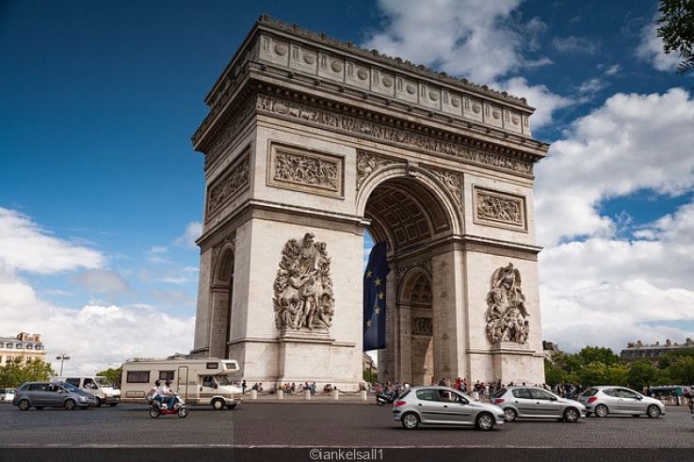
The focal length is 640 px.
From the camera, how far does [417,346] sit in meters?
37.5

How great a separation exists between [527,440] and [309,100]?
20794mm

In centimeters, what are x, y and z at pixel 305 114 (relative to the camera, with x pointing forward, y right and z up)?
(3012, -195, 551)

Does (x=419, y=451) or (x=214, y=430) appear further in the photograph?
(x=214, y=430)

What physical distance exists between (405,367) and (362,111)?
14874mm

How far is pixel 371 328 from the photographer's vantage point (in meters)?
36.1

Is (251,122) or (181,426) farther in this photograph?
(251,122)

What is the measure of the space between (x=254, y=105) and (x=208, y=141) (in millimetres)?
7318

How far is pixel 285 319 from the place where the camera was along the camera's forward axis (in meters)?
27.1

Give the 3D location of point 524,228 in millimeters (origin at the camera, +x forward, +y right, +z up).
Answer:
(35812, 9976, 158)

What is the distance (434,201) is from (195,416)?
18347 millimetres

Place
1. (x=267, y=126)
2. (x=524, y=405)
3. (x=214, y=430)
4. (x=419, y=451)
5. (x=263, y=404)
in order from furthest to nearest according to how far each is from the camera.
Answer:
(x=267, y=126)
(x=263, y=404)
(x=524, y=405)
(x=214, y=430)
(x=419, y=451)

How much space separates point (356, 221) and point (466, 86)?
436 inches

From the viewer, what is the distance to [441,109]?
34406mm

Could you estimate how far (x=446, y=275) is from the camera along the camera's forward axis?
3334 centimetres

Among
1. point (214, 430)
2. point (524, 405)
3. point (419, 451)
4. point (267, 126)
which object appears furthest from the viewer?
point (267, 126)

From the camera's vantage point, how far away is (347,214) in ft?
98.5

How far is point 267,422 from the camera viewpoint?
53.5ft

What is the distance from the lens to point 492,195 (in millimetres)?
35250

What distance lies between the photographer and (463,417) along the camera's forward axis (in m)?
15.8

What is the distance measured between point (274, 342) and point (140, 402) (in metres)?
6.13

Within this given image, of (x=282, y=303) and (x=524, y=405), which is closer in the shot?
(x=524, y=405)

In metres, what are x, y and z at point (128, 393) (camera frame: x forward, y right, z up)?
(27.19, -9.30, -6.93)
